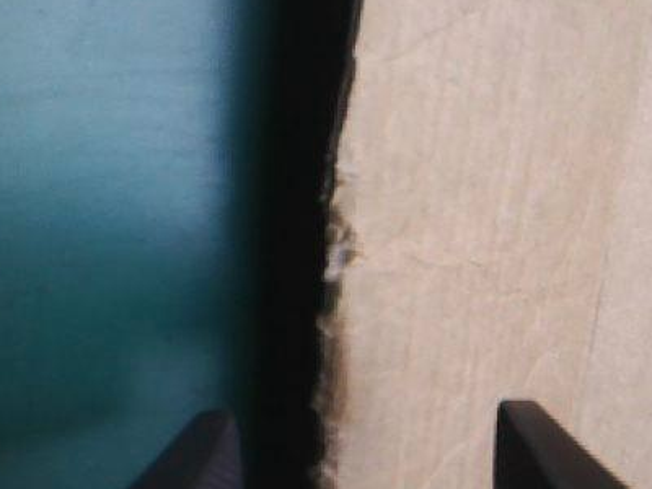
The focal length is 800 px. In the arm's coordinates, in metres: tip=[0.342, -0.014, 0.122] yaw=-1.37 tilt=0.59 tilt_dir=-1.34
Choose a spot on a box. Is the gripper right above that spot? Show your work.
Box: pixel (528, 229)
Going straight down, the gripper lands at: (250, 366)
Offset right in the image: about 0.065 m
Offset up in the image: about 0.015 m
Image right, in the arm's axes = (cos(yaw), sin(yaw)) = (cos(-1.37), sin(-1.37)) = (0.199, -0.980)
Image up, in the arm's axes = (-sin(yaw), cos(yaw)) = (0.980, 0.199)
Move = offset right * image right + offset up * image up = 0.065 * (0.199, -0.980) + 0.015 * (0.980, 0.199) = (0.028, -0.061) m
Target = tip + move = (0.342, -0.014) + (0.028, -0.061) = (0.370, -0.075) m
Distance to move = sqrt(0.028^2 + (-0.061)^2) = 0.067 m
Lined up (within 0.02 m)? 0.067 >= 0.02, so no
